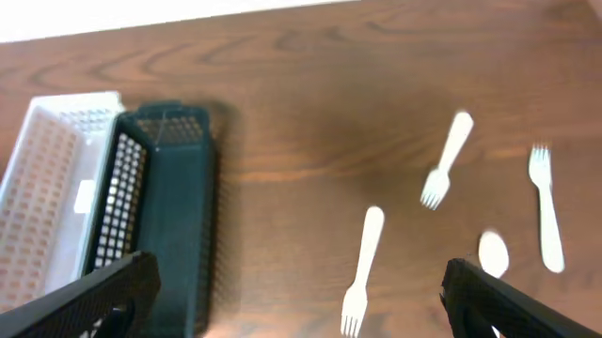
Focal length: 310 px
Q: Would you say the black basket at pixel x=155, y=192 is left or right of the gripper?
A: left
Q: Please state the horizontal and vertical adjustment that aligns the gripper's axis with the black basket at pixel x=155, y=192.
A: left by 8.2 inches, down by 5.6 inches
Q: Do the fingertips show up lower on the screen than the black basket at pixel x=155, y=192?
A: yes
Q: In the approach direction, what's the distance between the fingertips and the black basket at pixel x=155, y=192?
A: 12.2 inches
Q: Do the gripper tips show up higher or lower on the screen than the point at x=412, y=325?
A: higher
